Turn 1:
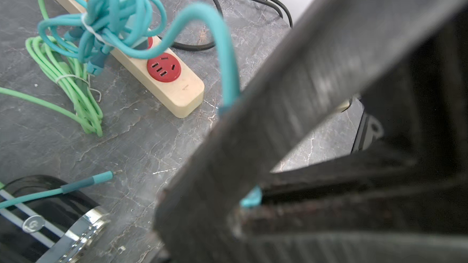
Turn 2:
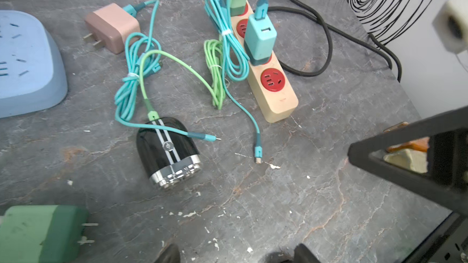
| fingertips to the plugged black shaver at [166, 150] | 123 mm. |
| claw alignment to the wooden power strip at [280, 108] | Right: 59 mm, then up: 22 mm. |
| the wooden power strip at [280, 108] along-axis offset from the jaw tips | 183 mm. |
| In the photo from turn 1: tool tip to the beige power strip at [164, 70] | 194 mm. |
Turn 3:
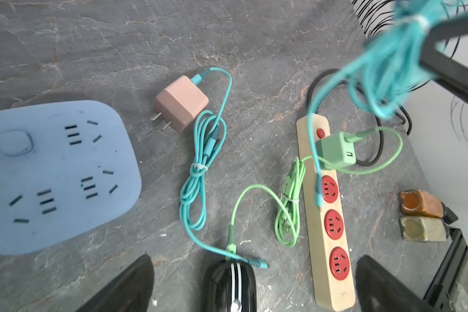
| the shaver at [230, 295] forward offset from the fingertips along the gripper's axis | 53 mm. |
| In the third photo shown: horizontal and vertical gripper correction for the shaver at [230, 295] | Left: 23 mm, then down: 119 mm. |
